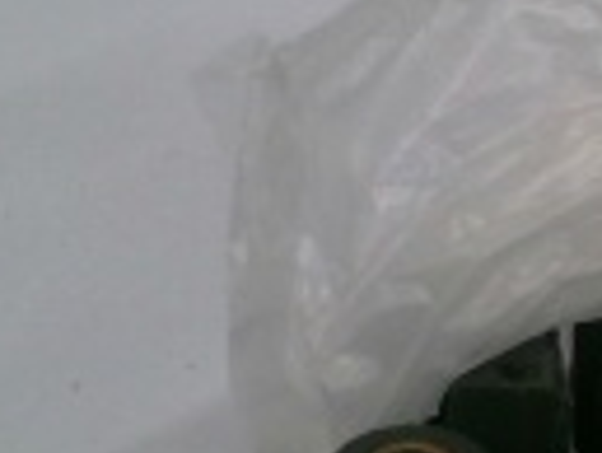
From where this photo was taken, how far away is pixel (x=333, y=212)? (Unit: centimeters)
10.3
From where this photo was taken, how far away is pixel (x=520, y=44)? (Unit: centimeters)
11.3
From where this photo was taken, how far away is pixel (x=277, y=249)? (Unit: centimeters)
10.1
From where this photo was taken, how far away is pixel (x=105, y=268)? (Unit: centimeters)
11.8
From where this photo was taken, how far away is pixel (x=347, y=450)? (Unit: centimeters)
7.9
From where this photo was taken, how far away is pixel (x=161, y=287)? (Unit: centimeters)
11.7
